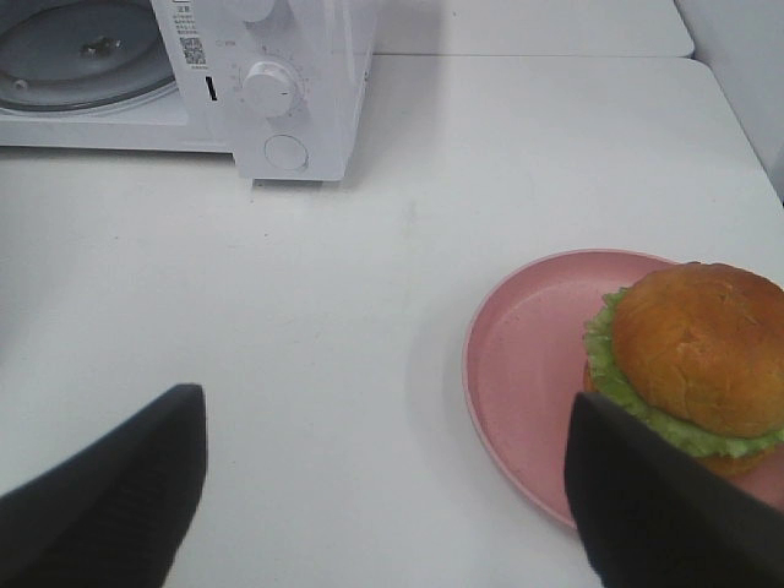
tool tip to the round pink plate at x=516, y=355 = 28.8 cm
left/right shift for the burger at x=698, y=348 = right 13.4 cm
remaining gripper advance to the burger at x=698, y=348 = 13.2 cm
